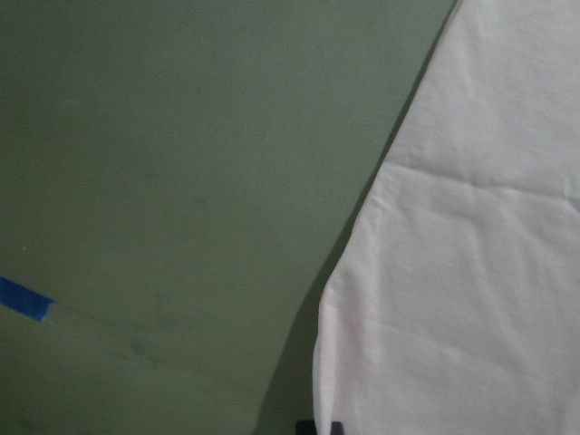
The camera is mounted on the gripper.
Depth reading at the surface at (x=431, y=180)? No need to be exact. The camera depth at the surface at (x=431, y=180) is 16 cm.
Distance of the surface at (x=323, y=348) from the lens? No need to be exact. The surface at (x=323, y=348) has a depth from the camera of 16 cm.
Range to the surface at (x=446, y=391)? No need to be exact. The depth of the surface at (x=446, y=391) is 16 cm.
